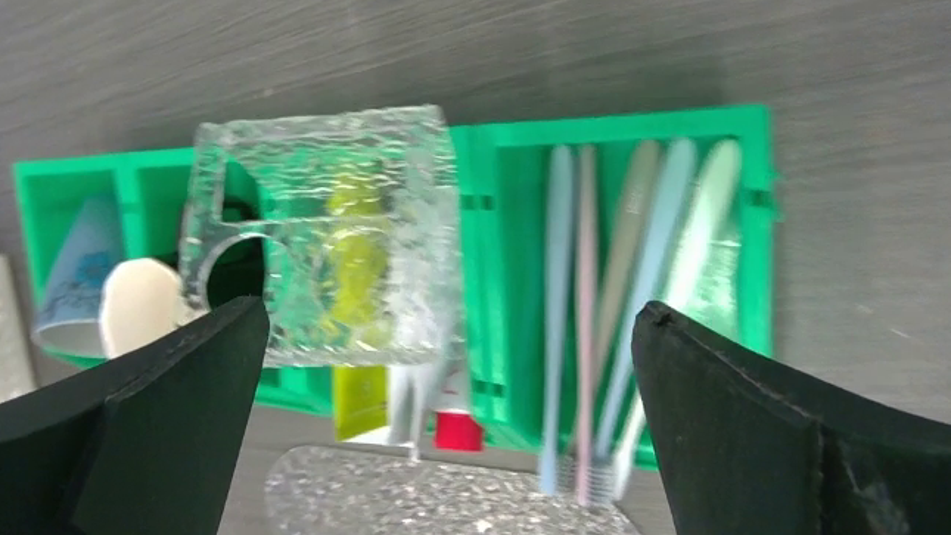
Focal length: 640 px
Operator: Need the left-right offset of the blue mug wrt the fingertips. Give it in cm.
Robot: Left: 24.2 cm
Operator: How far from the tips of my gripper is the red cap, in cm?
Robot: About 19.6 cm
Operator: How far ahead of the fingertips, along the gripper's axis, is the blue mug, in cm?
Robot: About 13.2 cm
